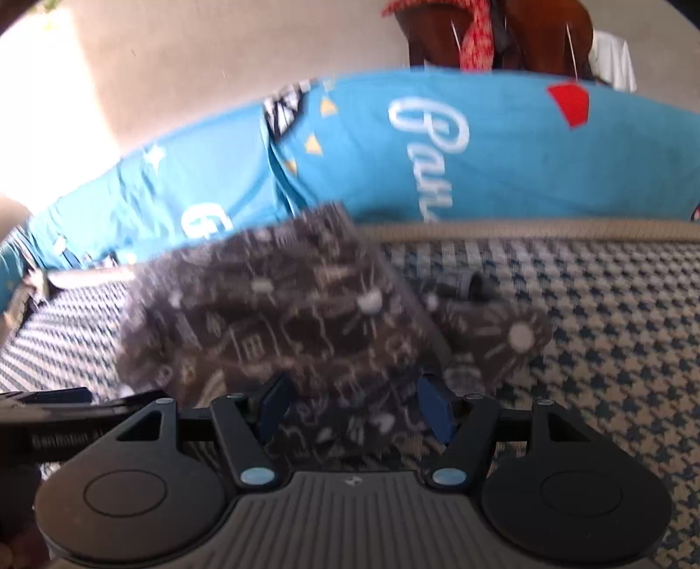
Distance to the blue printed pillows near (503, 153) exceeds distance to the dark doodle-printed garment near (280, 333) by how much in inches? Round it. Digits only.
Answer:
4
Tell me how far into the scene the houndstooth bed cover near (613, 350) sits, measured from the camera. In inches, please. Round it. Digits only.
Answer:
7
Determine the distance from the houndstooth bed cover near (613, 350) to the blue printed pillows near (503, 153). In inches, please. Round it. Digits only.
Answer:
9
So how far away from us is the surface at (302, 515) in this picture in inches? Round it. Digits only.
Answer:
2
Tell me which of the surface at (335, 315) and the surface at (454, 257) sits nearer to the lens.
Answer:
surface at (335, 315)
